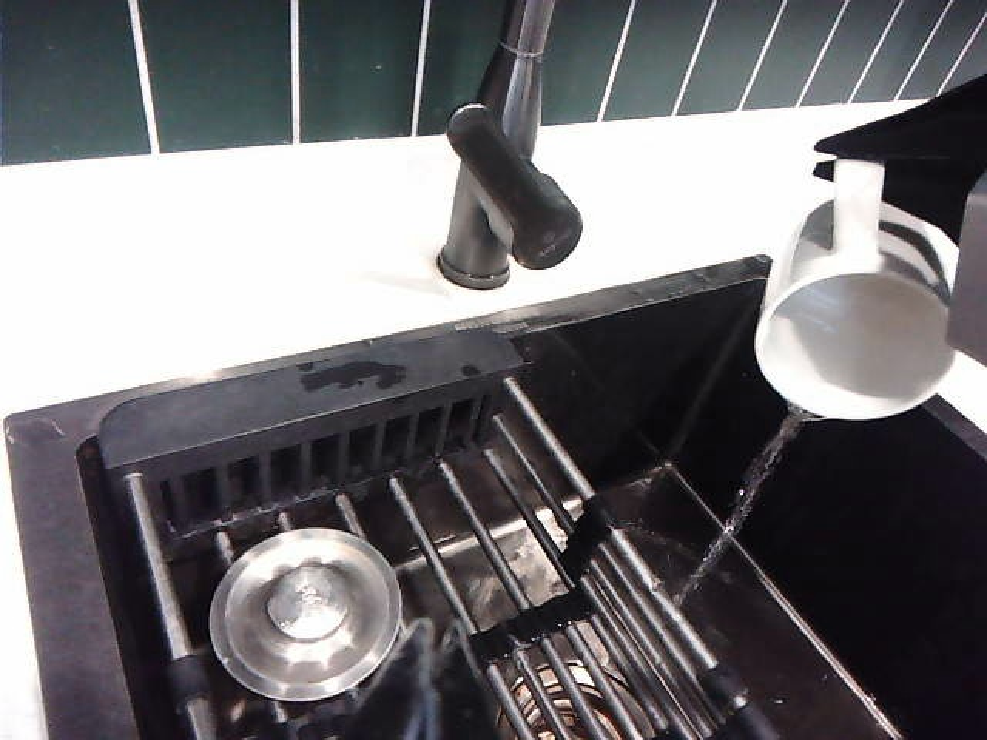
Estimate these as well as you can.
Turn the image upside down: which of the faucet at 512,211 or the round steel strainer lid at 306,608 would now appear higher?
The round steel strainer lid
In which direction, rightward or leftward from the camera, would a sideways sweep of the faucet at 512,211 bring it into contact with the round steel strainer lid at 306,608?
Leftward
If you tore the picture into two strips with a vertical tear separating the round steel strainer lid at 306,608 from the faucet at 512,211, which strip would the faucet at 512,211 be on, the left or right strip?
Right
